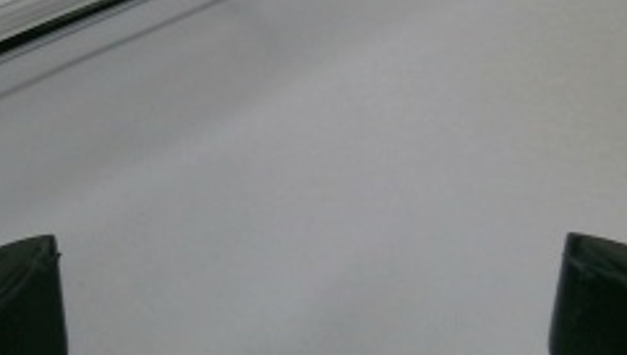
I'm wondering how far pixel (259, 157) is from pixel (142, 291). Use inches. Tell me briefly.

The Euclidean distance from pixel (142, 291) to pixel (259, 157) measures 2.5 inches.

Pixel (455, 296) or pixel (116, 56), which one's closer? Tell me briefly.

Of pixel (116, 56) and pixel (455, 296), the camera is closer to pixel (455, 296).

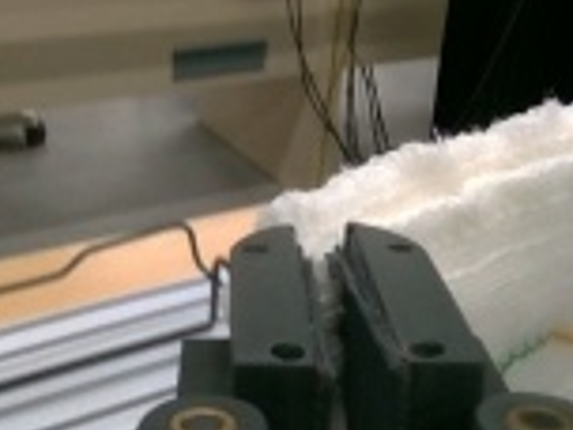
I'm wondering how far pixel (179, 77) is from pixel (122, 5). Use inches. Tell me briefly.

The Euclidean distance from pixel (122, 5) to pixel (179, 77) measures 7.7 inches.

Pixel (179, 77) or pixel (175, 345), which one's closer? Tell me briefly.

Of pixel (175, 345) and pixel (179, 77), the camera is closer to pixel (175, 345).

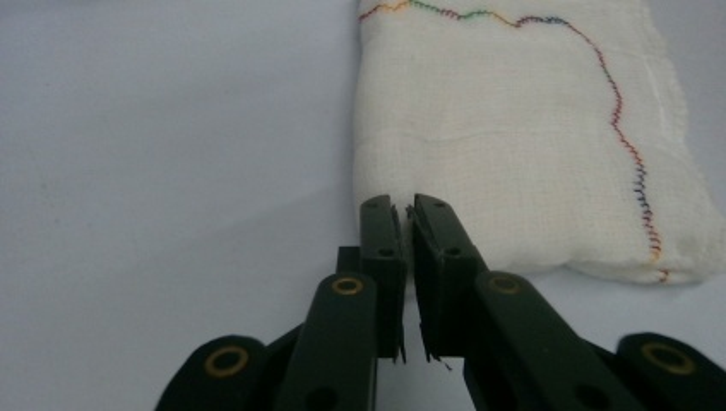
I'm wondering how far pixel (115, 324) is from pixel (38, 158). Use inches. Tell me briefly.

The Euclidean distance from pixel (38, 158) to pixel (115, 324) measures 2.5 inches.

